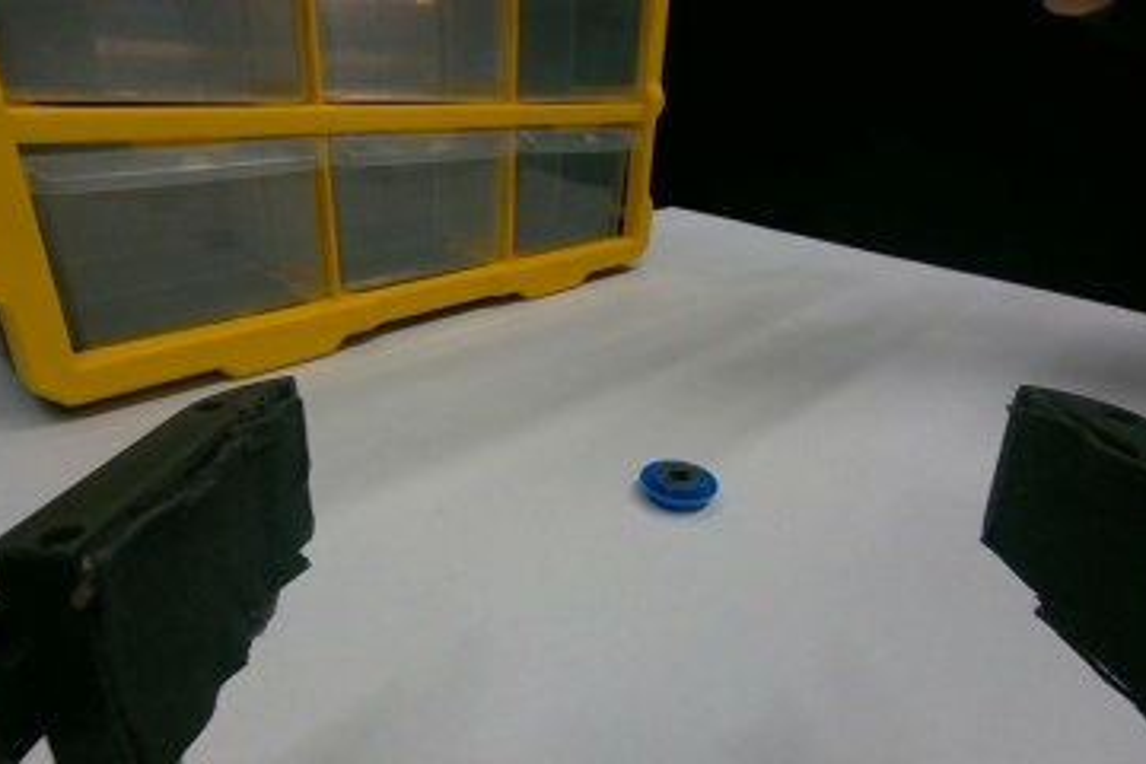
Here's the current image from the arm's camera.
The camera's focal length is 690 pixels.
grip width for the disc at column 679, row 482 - 2.9 centimeters
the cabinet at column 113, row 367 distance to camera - 28.2 centimeters
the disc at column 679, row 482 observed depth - 26.0 centimeters
